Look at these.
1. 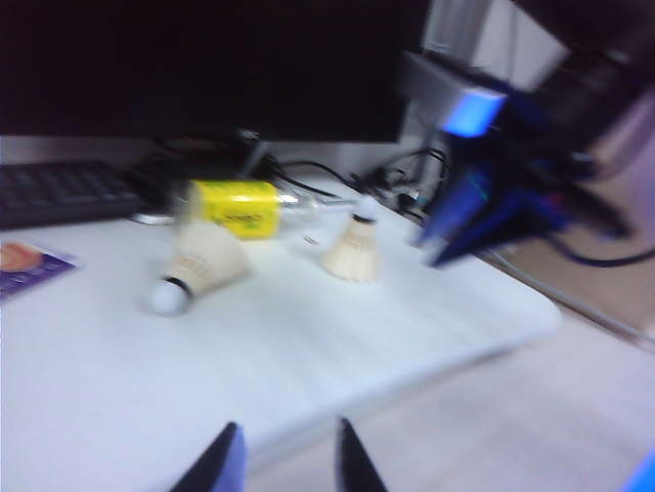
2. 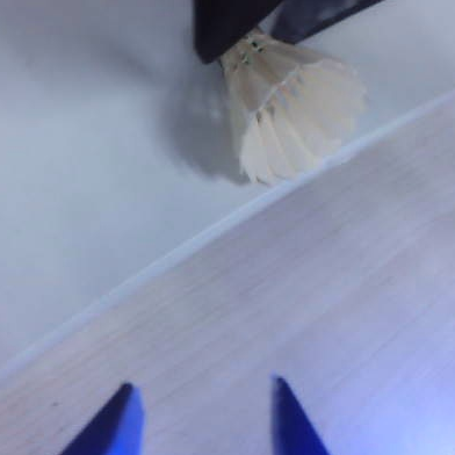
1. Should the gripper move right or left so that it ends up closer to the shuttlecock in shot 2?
right
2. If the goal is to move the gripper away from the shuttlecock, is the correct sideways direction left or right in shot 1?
right
